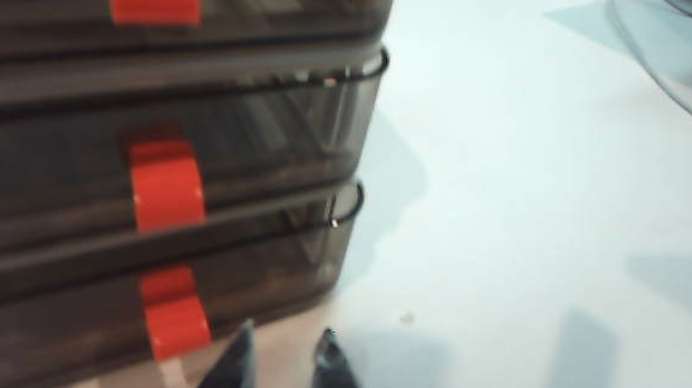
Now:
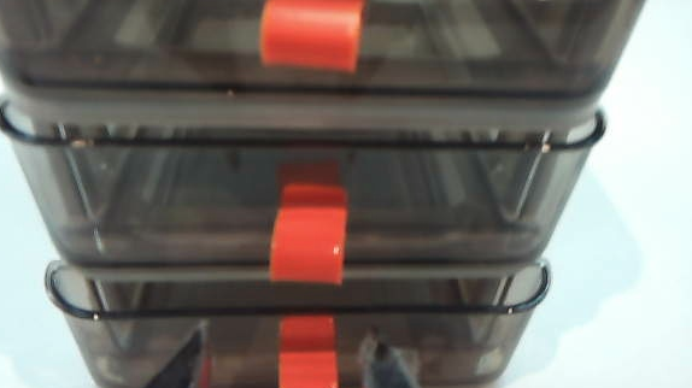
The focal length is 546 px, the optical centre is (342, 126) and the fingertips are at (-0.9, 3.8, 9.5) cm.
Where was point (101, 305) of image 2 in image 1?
out of view
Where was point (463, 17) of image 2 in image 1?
out of view
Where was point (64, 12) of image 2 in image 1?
out of view
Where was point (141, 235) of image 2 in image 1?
out of view
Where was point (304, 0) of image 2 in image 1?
out of view
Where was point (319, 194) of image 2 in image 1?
[167, 149]
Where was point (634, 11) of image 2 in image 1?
out of view
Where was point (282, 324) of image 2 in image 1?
[140, 282]
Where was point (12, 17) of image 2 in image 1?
out of view
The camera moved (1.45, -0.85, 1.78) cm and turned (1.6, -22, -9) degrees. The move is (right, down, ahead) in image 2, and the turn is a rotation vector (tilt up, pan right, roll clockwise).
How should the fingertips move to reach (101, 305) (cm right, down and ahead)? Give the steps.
In image 1: out of view, so can't triangulate
Estimated depth ≈ 14.1 cm
Right of the camera = (x - centre x) × depth / focal length = (101 - 342) × 14.1 / 546 = -6.2 cm
Down from the camera = (y - centre y) × depth / focal length = (305 - 126) × 14.1 / 546 = 4.6 cm
Offset = (right, down, depth) - fingertips = (-6.2, 4.6, 14.1) - (-0.9, 3.8, 9.5) = (-5.3, 0.8, 4.6) cm
Would closing now pinch that exact spot? no
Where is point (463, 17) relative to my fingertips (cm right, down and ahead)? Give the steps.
In image 1: out of view, so can't triangulate
Estimated depth ≈ 10.3 cm
Right of the camera = (x - centre x) × depth / focal length = (463 - 342) × 10.3 / 546 = 2.3 cm
Down from the camera = (y - centre y) × depth / focal length = (17 - 126) × 10.3 / 546 = -2.1 cm
Offset = (right, down, depth) - fingertips = (2.3, -2.1, 10.3) - (-0.9, 3.8, 9.5) = (3.2, -5.9, 0.8) cm
Would closing now pinch that exact spot? no
